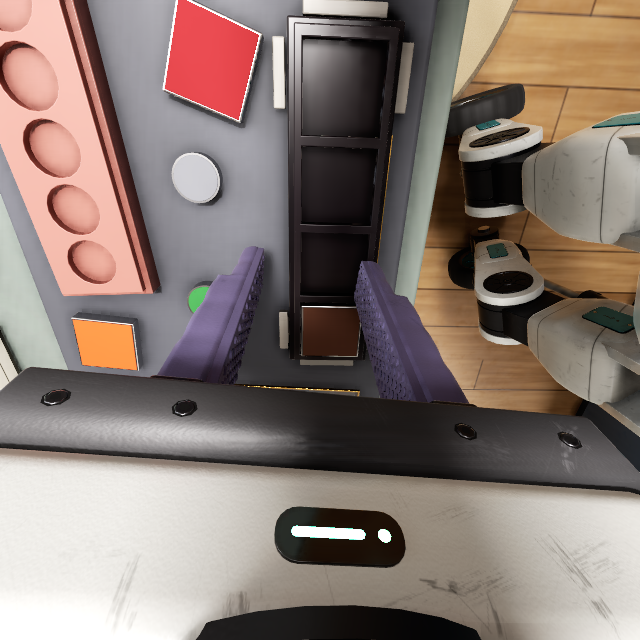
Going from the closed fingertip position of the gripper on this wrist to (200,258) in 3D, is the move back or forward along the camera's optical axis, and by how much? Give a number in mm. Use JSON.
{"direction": "forward", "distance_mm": 21}

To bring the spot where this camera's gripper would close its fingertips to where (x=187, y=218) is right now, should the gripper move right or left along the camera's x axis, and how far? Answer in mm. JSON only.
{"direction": "left", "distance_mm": 75}

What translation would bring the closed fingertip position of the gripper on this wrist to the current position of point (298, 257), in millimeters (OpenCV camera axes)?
(-8, -11, 11)

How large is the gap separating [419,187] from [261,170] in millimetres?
98

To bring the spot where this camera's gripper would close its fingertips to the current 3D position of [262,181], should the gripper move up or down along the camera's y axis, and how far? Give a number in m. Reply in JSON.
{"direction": "up", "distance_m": 0.053}

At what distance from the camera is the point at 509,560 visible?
0.052 metres

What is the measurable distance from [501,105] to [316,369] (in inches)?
30.15

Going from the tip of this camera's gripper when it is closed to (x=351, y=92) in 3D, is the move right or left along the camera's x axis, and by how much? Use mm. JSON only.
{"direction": "right", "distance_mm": 21}

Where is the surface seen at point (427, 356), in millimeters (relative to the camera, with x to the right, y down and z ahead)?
(37, 12, 121)

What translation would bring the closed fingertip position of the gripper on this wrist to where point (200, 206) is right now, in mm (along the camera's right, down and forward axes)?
(-66, -41, 6)

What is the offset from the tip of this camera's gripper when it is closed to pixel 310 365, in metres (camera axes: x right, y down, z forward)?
(-0.002, 0.061, 0.065)

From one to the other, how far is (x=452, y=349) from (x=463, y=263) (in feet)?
1.221

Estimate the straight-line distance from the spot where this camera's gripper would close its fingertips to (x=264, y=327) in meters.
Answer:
0.067

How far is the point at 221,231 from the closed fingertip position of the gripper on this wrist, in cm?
6.3

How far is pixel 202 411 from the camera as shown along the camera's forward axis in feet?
0.232

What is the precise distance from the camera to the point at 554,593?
0.162 feet

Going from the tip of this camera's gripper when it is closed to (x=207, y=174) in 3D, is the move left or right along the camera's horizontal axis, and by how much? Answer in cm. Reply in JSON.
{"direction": "left", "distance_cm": 5.6}

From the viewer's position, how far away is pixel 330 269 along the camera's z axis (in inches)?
8.96

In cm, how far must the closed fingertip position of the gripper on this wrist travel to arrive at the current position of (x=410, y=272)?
8.3

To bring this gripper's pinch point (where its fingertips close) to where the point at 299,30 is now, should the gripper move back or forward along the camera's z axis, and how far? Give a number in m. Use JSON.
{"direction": "back", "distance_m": 0.042}
